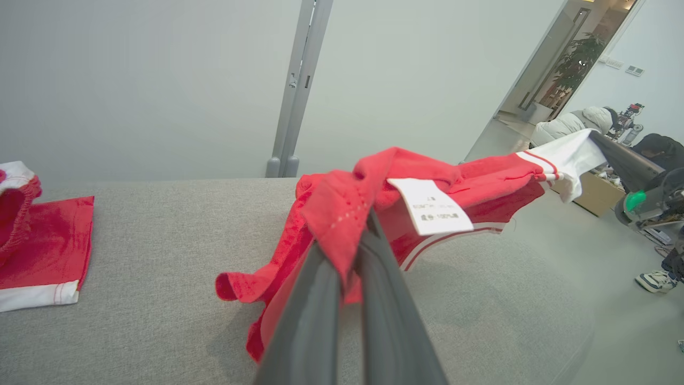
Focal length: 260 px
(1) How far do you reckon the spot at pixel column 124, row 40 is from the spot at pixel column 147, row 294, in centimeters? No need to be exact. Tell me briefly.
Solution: Somewhere around 50 cm.
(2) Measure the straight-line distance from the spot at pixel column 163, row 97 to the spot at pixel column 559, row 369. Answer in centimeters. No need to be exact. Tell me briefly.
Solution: Close to 90 cm.
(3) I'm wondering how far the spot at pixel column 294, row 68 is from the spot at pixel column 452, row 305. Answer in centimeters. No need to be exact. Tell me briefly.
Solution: I get 63 cm.
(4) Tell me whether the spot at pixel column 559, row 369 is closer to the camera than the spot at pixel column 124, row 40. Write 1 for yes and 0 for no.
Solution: 1
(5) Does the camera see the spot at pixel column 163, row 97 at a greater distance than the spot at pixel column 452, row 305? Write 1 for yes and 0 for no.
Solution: 1
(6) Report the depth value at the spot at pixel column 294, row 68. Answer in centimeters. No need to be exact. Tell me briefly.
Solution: I'd say 67 cm.
